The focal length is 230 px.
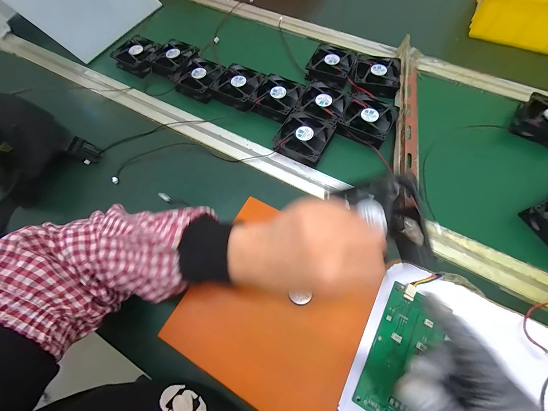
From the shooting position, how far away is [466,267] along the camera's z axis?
30.1 centimetres

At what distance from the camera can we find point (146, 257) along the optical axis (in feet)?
0.680

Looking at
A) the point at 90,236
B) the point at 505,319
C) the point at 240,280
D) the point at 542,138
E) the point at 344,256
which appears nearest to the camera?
the point at 344,256

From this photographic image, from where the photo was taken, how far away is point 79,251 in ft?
0.704

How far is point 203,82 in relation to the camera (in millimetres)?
437

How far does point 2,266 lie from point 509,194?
68.7cm

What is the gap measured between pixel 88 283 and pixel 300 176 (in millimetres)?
292

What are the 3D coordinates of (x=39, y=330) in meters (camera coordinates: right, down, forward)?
(-0.183, 0.097, 0.180)

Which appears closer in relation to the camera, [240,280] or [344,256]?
[344,256]

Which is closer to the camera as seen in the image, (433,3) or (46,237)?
(46,237)

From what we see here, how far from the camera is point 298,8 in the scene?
2.309ft

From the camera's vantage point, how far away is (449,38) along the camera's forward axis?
59.4cm

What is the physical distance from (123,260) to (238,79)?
0.363 metres

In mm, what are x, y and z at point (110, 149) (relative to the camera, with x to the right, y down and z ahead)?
(-282, -96, 400)

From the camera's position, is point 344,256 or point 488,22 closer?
point 344,256

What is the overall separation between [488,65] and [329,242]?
2.402 ft

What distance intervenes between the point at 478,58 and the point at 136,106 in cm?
82.7

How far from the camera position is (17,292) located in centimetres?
18.4

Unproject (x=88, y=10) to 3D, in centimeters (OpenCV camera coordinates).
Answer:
(-51.4, -54.3, 64.4)

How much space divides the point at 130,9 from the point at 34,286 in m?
1.074

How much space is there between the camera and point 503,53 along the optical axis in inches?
21.33

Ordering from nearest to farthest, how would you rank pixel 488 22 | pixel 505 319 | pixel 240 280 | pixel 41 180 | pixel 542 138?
1. pixel 240 280
2. pixel 505 319
3. pixel 41 180
4. pixel 542 138
5. pixel 488 22

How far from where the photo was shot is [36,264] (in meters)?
0.197
